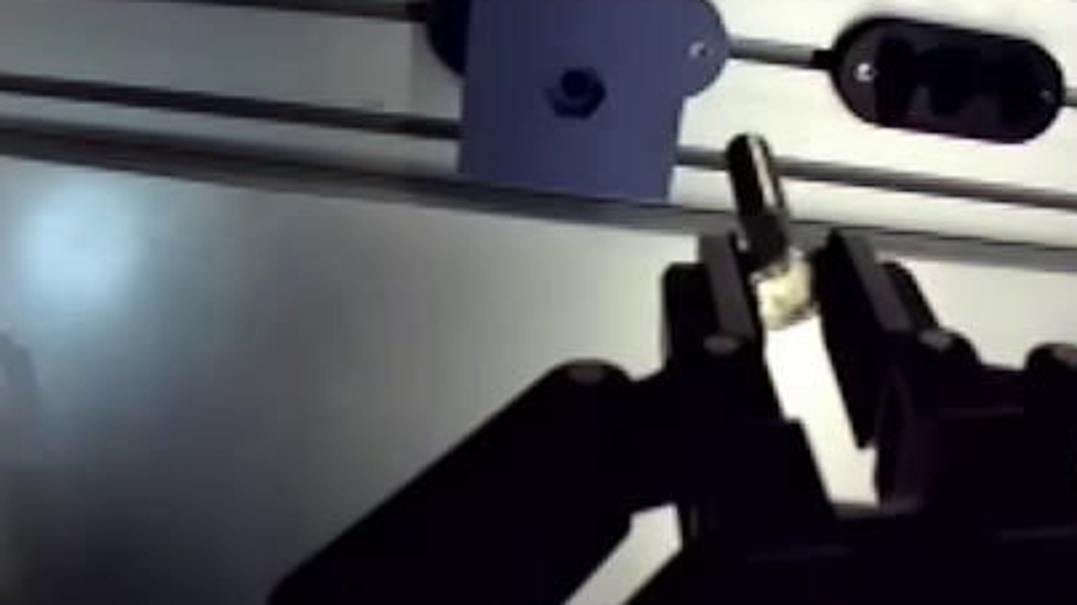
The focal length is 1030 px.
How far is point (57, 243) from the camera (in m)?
0.434
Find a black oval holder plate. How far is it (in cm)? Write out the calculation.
Pixel: (929, 78)
Edge pixels: (936, 132), (950, 29)
Size in the image = √((950 - 936)² + (132 - 29)²) = 104 px
Real size ≈ 4.3 cm
Depth = focal length × real size / size in the image = 1030 × 4.3 / 104 = 42.6 cm
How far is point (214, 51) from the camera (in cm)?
40.7
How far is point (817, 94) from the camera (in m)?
0.416
